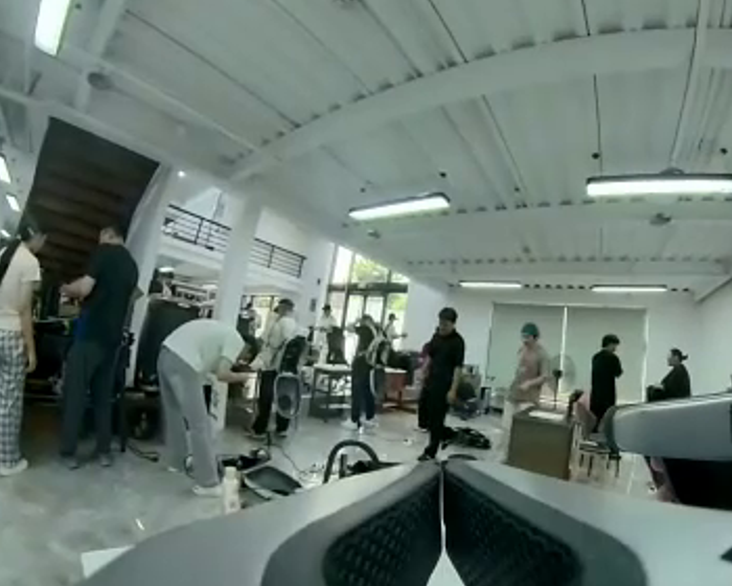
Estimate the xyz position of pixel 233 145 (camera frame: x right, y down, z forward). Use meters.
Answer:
(-1.425, -1.536, 3.177)

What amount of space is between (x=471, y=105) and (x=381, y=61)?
71.7 cm

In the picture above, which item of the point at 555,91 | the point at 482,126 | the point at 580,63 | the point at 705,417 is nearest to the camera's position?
the point at 705,417

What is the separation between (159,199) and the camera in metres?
3.292

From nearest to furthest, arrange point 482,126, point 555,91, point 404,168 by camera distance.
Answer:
point 555,91, point 482,126, point 404,168

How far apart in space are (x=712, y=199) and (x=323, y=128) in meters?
3.769

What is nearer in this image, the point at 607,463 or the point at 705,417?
the point at 705,417

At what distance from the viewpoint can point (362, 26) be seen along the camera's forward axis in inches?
63.15

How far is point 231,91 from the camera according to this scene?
230.2cm

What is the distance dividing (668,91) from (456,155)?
178.2 cm

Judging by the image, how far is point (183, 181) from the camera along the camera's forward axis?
3636 mm

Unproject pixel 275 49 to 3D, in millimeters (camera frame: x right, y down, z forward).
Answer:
(-664, -1611, 1860)

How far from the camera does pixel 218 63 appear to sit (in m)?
2.017

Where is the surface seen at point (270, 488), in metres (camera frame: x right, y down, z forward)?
(-0.728, 1.370, 2.038)

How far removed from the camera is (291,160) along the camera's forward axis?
3.248 m

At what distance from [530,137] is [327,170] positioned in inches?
81.88

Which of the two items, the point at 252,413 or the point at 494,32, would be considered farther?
the point at 252,413

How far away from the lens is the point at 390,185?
3.455 meters

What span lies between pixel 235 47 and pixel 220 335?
200.1 centimetres

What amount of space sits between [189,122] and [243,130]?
0.558 metres

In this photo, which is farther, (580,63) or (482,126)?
(482,126)

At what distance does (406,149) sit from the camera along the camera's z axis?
2.769m

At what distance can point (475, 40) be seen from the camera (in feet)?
5.021
